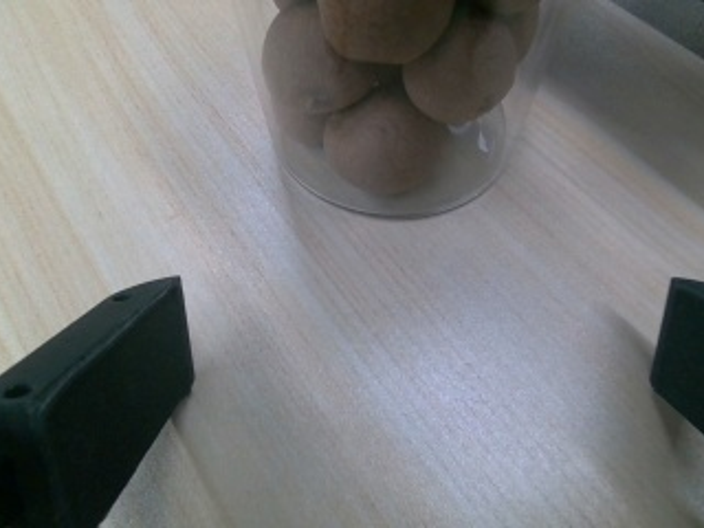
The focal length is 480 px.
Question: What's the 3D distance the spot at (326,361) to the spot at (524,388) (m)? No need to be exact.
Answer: 0.05 metres

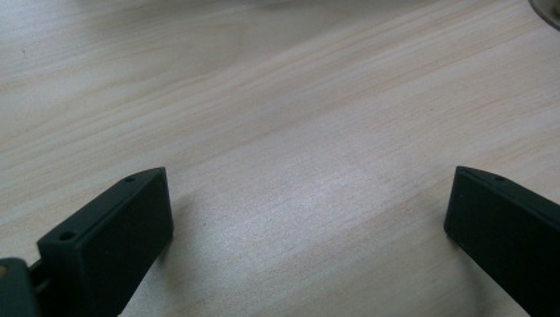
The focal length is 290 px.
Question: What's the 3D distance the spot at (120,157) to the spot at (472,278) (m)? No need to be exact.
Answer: 0.13 metres

